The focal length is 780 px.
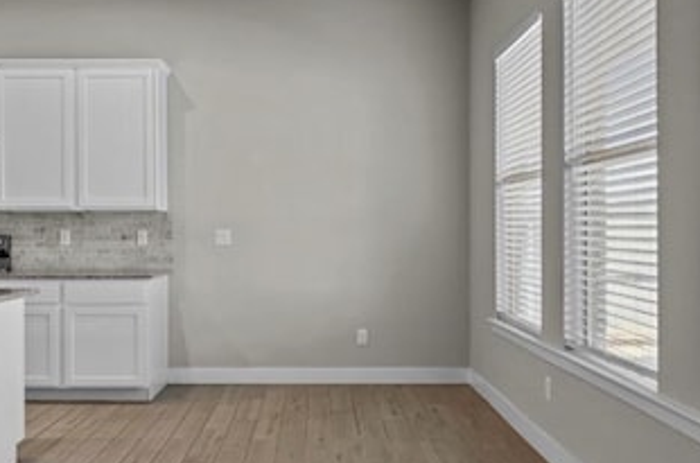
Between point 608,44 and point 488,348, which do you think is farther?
point 488,348

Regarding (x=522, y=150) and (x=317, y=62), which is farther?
(x=317, y=62)

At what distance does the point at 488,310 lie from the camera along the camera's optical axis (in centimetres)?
523

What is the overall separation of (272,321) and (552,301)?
2.50 metres

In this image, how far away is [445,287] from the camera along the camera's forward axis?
5.83 metres

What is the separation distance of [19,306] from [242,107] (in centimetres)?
254

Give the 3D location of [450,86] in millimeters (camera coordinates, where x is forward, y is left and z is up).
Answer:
(5831, -734, 1069)

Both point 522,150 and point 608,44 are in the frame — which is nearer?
point 608,44

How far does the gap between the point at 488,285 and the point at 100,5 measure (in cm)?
346

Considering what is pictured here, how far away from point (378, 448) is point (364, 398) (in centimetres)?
122

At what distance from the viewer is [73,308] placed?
5049 mm

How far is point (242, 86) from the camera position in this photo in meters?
5.74

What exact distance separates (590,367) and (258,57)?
3514 mm

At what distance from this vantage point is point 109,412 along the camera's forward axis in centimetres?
488

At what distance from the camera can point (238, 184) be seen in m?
5.75

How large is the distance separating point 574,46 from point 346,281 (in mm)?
2731

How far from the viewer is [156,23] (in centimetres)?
572

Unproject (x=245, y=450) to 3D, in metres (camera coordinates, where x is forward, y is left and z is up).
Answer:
(4.03, 0.55, -1.13)

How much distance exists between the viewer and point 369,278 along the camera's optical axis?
5.80 metres

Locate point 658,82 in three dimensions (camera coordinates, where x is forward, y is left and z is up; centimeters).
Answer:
(268, -103, 50)

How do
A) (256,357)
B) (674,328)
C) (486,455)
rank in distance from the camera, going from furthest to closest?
1. (256,357)
2. (486,455)
3. (674,328)

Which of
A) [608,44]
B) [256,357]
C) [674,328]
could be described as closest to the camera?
[674,328]

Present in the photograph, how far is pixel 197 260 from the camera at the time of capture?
5728 millimetres
